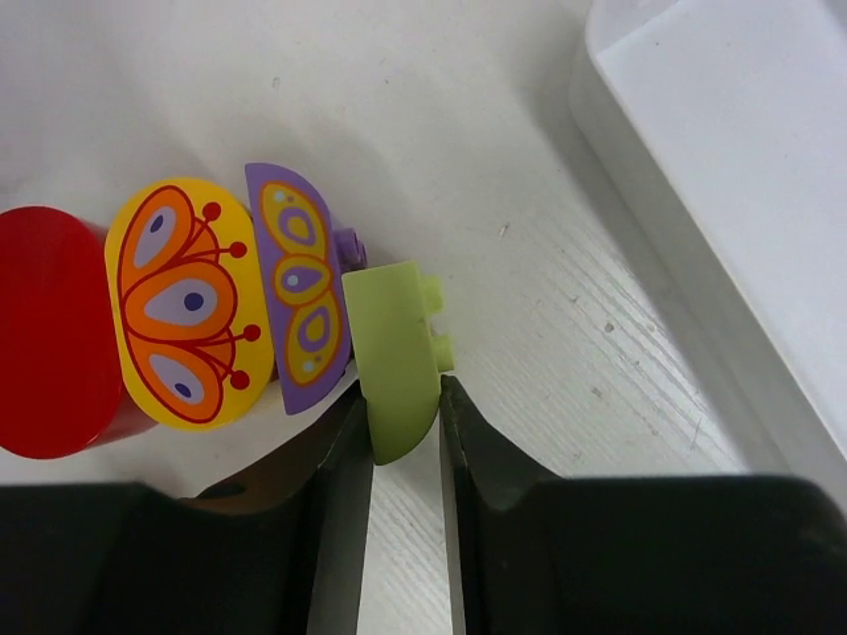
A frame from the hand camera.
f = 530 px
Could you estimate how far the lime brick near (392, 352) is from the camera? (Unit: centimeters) 12.6 cm.
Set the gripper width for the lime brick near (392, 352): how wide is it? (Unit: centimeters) 1.9 cm.
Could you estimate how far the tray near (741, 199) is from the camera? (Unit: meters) 0.149 m.
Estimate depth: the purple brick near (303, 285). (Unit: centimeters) 12.7 cm.
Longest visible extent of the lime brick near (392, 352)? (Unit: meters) 0.043 m.
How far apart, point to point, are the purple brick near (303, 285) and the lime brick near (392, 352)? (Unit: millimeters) 27 mm.
